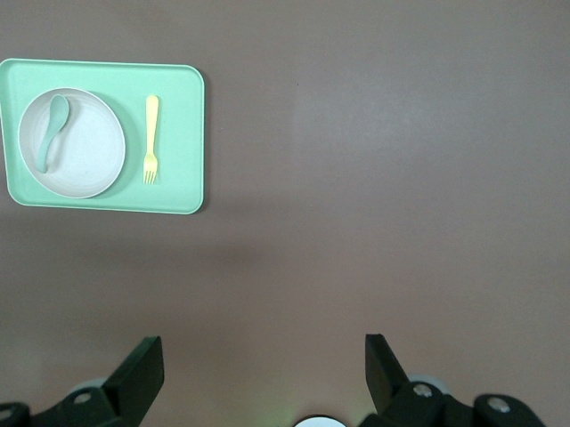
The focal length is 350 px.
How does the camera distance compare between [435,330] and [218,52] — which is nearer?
[218,52]

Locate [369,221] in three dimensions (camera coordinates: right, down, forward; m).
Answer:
(0.152, 0.013, 0.639)

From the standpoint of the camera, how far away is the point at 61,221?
0.669 meters

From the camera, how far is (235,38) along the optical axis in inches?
23.46

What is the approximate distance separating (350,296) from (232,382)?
30.7 centimetres

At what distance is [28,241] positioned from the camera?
68.0cm

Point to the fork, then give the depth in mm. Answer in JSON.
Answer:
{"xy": [152, 137], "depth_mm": 629}

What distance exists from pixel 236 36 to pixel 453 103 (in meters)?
0.396

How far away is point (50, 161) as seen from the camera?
25.37 inches

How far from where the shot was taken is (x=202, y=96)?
0.612 meters

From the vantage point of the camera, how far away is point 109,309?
696mm

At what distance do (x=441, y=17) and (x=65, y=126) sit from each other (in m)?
0.693

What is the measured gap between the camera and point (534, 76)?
582 mm

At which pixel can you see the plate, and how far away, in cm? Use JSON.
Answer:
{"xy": [85, 156], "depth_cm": 64.0}

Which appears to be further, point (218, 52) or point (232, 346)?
point (232, 346)

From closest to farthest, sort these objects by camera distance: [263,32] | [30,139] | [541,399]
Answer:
[263,32]
[30,139]
[541,399]

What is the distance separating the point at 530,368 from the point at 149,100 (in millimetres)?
891

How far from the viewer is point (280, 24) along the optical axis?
0.588 metres

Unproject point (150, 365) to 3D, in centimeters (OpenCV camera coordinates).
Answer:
(-5.4, 6.0, 13.6)
